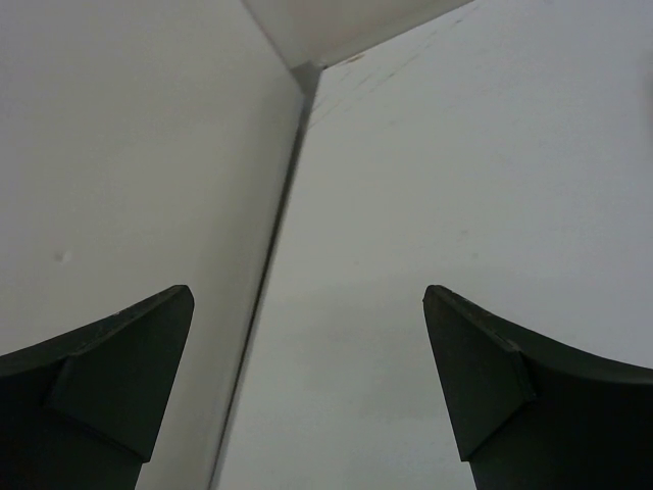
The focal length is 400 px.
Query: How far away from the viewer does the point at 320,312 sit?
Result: 356 millimetres
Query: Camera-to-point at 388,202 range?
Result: 378 millimetres
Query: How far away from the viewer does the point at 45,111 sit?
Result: 309 millimetres
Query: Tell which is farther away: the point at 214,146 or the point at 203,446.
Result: the point at 214,146
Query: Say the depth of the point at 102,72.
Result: 358 millimetres
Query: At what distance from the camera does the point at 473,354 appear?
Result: 102 millimetres
